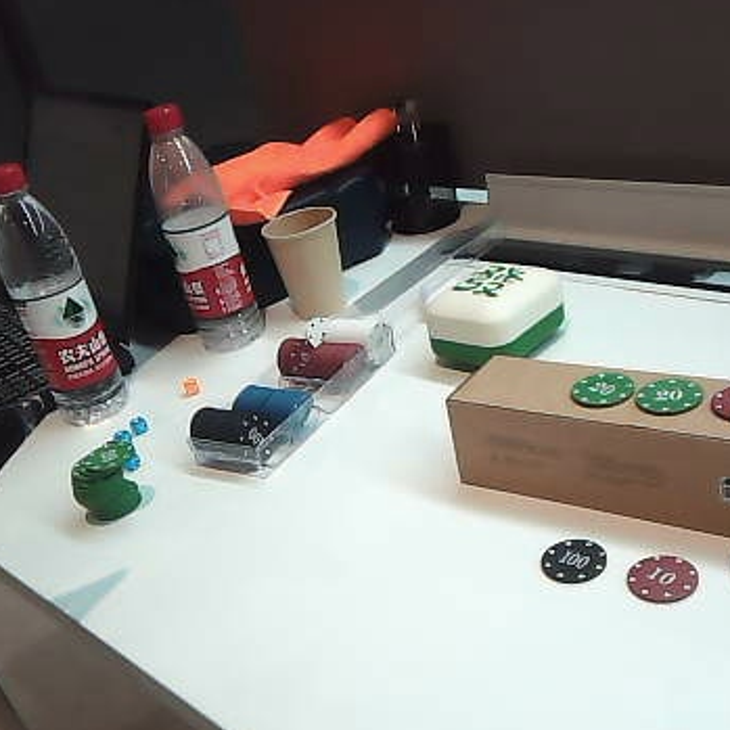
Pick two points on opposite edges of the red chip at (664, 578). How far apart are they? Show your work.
Real span: about 3.7 cm
Opposite edges: (628, 578), (697, 578)
Apparent span = 697 - 628 = 69 px
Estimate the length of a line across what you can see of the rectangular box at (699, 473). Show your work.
Real span: about 9.0 cm
Opposite edges: (692, 528), (714, 379)
Apparent span = sqrt((714 - 692)^2 + (528 - 379)^2) = 151 px
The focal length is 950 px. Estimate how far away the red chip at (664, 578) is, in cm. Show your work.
Distance = focal length * real span / apparent span = 950 * 3.7 / 69 = 50.9 cm
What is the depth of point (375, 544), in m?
0.62
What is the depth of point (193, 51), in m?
2.78
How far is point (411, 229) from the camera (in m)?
1.10
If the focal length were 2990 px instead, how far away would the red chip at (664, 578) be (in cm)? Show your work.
Distance = focal length * real span / apparent span = 2990 * 3.7 / 69 = 160.3 cm
